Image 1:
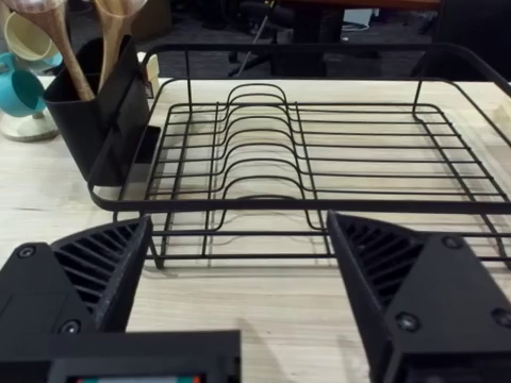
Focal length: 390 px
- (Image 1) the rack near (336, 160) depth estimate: 18.8 inches.
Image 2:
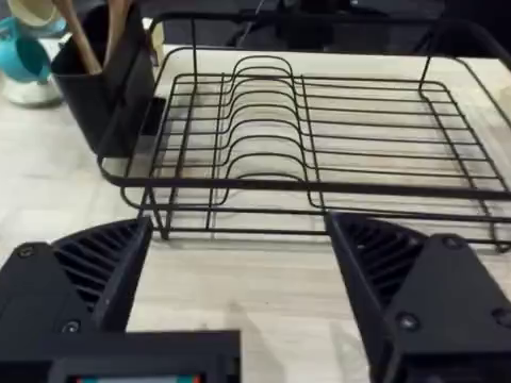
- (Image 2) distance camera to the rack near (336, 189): 11.5 inches.
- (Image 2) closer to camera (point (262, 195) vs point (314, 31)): Point (262, 195).
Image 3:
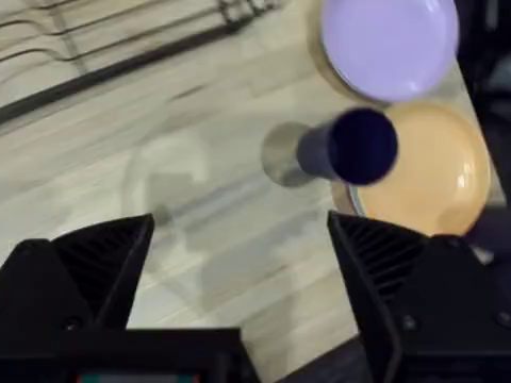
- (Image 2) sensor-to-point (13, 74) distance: 17.3 inches.
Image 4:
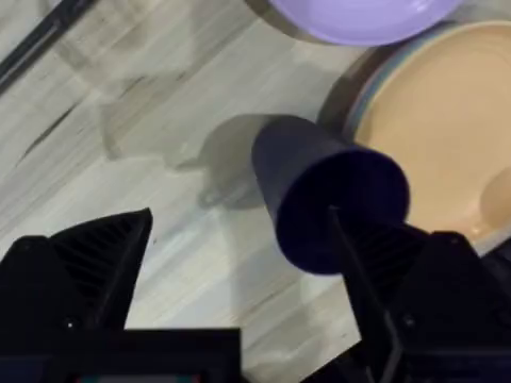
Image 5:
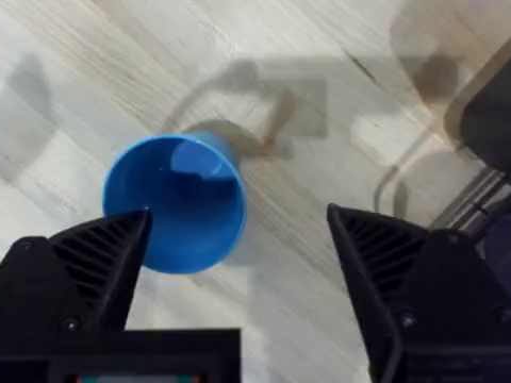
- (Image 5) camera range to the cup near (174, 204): 11.1 inches.
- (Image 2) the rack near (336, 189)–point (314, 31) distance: 86.2 inches.
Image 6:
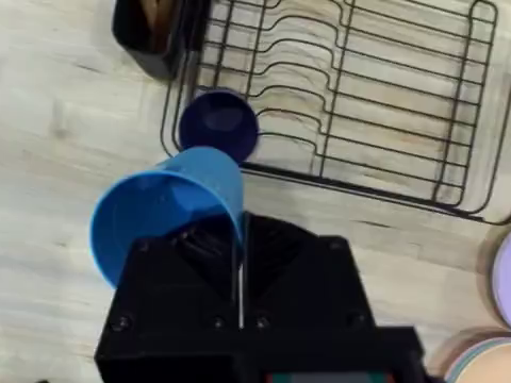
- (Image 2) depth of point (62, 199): 15.3 inches.
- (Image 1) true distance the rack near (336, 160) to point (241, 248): 7.1 inches.
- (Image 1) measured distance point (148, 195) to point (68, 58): 6.1 inches.
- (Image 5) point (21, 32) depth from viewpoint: 10.9 inches.
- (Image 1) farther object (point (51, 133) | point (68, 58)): Point (51, 133).
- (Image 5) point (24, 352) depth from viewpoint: 4.1 inches.
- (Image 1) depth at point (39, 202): 16.0 inches.
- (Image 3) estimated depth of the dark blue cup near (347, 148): 17.4 inches.
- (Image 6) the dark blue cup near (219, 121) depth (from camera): 15.9 inches.
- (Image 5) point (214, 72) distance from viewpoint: 11.1 inches.
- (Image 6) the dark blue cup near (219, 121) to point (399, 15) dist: 11.6 inches.
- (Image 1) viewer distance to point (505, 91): 16.6 inches.
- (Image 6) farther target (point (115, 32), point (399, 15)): Point (399, 15).
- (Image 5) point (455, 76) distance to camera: 11.1 inches.
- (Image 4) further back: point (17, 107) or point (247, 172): Point (247, 172).
